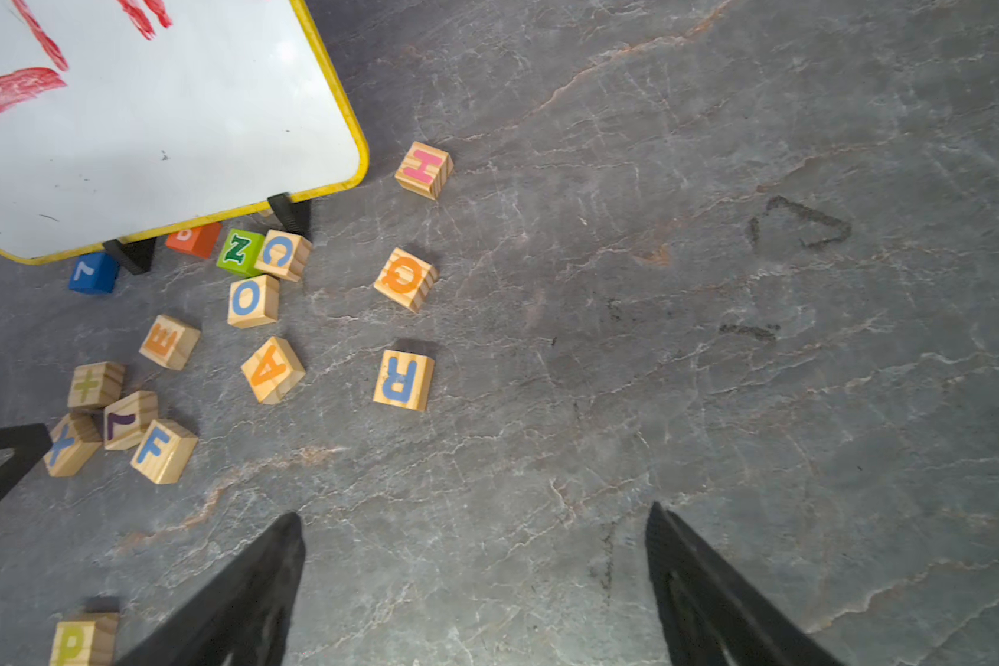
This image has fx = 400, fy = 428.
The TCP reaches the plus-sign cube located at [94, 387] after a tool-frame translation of 27.9 cm to the left, 8.9 cm down and 17.1 cm forward.
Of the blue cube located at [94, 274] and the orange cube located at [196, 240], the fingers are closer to the orange cube.
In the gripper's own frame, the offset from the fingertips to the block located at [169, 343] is 22.1 cm to the left, 5.9 cm down and 18.1 cm forward.
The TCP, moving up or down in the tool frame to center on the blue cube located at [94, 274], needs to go 3.1 cm down.
